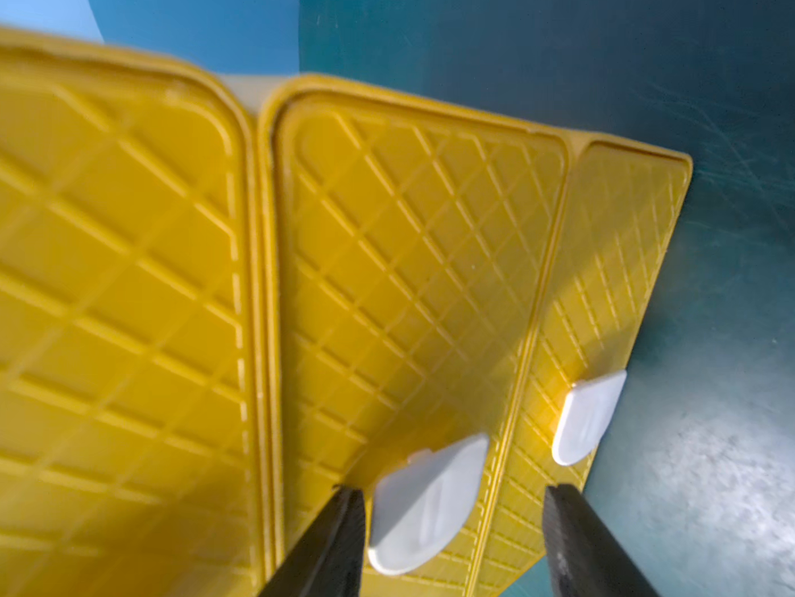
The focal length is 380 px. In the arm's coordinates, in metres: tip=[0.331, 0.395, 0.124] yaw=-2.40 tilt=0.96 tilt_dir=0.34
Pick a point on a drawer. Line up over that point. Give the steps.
Drawer: at (74, 327)
Spot straight below the gripper: (669, 407)
Error right in the picture ≈ -0.009 m
Error up in the picture ≈ 0.051 m
Picture right, in the arm's axes = (cos(yaw), sin(yaw)) = (cos(-2.40), sin(-2.40)) = (-0.737, -0.675)
Picture up, in the arm's axes = (-sin(yaw), cos(yaw)) = (0.675, -0.737)
Move = error right · picture right + error up · picture up = -0.009 · (-0.737, -0.675) + 0.051 · (0.675, -0.737) = (0.041, -0.032) m
Target = tip + move = (0.331, 0.395) + (0.041, -0.032) = (0.372, 0.363) m
Length of the move = √(0.041² + (-0.032)²) = 0.052 m
Lined up to begin with (within 0.02 m)? 0.052 ≥ 0.02, so no
